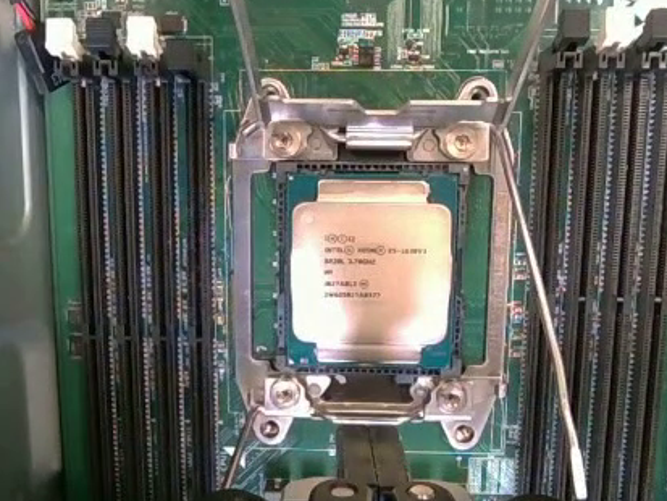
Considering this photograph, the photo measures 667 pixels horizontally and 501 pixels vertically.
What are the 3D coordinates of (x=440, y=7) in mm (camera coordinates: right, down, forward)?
(28, -64, 171)

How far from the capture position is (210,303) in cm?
18.1

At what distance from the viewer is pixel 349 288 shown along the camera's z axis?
17.2 cm

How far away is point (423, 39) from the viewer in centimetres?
17.2

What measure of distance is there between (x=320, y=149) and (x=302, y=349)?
5.5 cm

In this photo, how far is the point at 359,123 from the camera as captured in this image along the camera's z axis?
0.549 feet

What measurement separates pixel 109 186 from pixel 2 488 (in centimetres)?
8.6

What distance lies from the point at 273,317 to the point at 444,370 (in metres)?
0.050

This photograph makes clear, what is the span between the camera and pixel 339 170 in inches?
6.74

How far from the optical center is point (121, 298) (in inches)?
7.07

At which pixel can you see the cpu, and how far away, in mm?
(370, 265), 171 mm

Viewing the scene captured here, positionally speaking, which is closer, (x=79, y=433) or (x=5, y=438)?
(x=5, y=438)

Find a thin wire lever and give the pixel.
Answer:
[548, 322]

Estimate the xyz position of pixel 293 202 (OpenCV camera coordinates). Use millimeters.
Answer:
(-11, -13, 172)

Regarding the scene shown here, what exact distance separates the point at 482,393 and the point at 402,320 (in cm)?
3.2

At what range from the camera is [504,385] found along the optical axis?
180 millimetres

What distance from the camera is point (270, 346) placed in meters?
0.181
